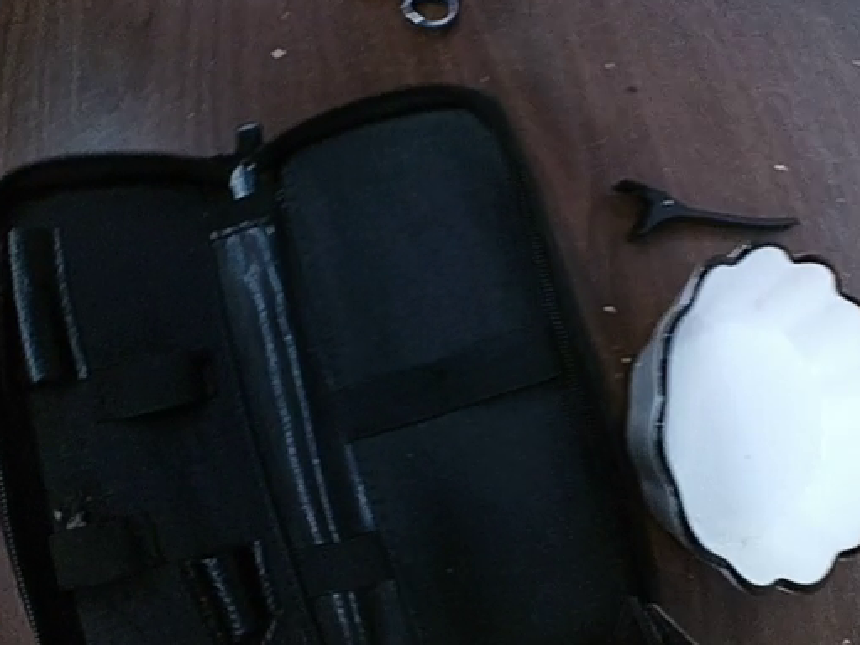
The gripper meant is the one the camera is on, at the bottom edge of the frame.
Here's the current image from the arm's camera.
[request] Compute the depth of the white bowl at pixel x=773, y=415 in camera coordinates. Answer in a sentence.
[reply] The z-distance from the camera to the white bowl at pixel x=773, y=415 is 227 millimetres.
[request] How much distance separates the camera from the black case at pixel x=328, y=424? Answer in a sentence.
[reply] The black case at pixel x=328, y=424 has a depth from the camera of 189 millimetres.
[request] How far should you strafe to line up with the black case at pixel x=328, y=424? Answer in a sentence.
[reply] The arm's lateral step to align the jaws with the black case at pixel x=328, y=424 is 44 millimetres to the left.
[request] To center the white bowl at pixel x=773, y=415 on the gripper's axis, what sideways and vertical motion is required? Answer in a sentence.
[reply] Aligning the claw with the white bowl at pixel x=773, y=415 in the gripper frame takes 142 millimetres to the right and 37 millimetres down.
